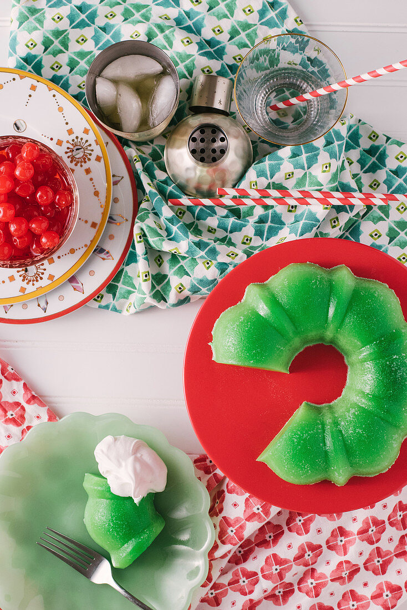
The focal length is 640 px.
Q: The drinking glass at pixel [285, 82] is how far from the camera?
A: about 573 mm
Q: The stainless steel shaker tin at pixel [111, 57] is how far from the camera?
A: about 546 mm
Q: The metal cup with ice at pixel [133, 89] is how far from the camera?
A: about 547 mm
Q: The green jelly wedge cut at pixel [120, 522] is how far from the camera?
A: about 507 mm
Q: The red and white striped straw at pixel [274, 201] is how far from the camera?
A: about 552 mm
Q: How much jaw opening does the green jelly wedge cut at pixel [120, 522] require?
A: about 60 mm
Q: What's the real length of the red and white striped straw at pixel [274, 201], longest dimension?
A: about 188 mm
